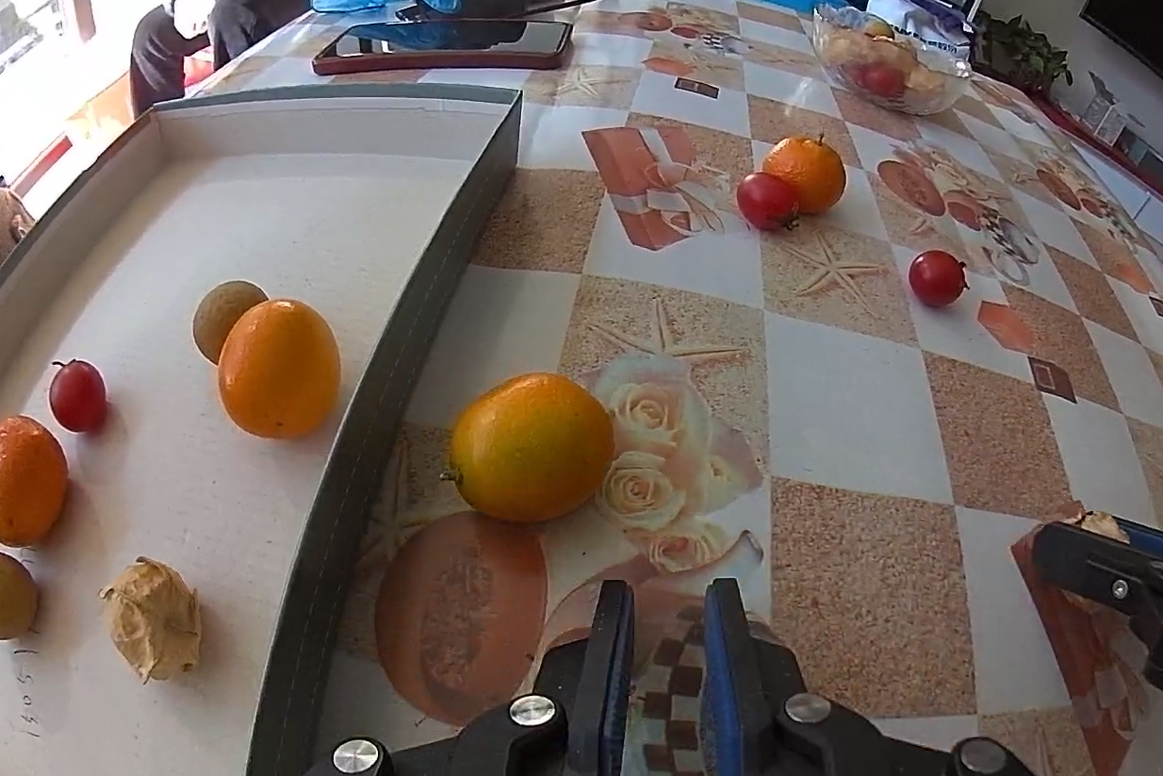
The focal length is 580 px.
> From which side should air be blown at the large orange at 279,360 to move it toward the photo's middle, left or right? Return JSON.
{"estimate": "left"}
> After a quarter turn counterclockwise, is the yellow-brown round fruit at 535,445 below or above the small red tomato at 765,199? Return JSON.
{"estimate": "below"}
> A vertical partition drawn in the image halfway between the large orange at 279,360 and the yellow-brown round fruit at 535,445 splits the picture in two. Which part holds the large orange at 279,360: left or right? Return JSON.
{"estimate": "left"}
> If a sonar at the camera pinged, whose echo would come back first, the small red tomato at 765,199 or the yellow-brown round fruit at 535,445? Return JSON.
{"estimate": "the yellow-brown round fruit"}
